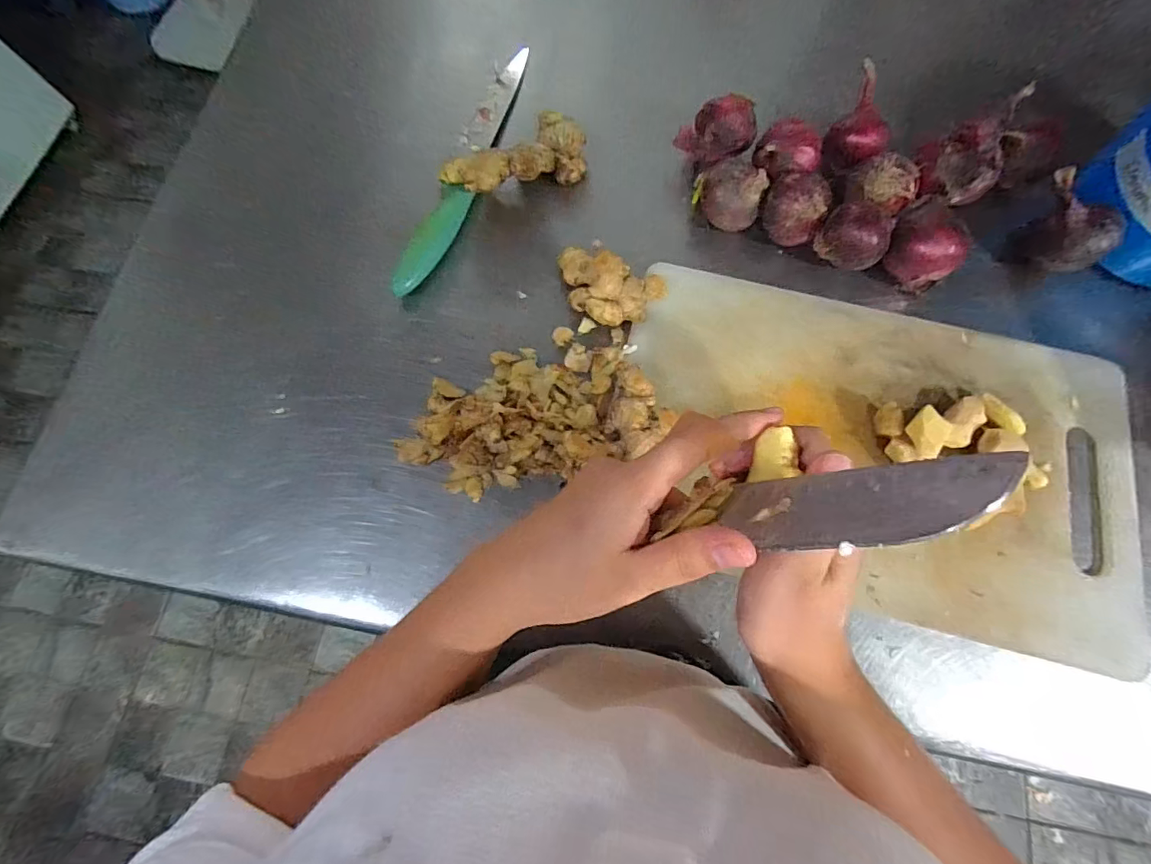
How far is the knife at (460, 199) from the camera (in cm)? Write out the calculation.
Edges: (528, 47), (400, 298)
True span across the line of sight ≈ 26.7 cm
Span in pixels = √((528 - 400)² + (298 - 47)²) = 282 px
Focal length ≈ 490 px
Depth = focal length · true span / span in pixels = 490 · 26.7 / 282 = 46.4 cm
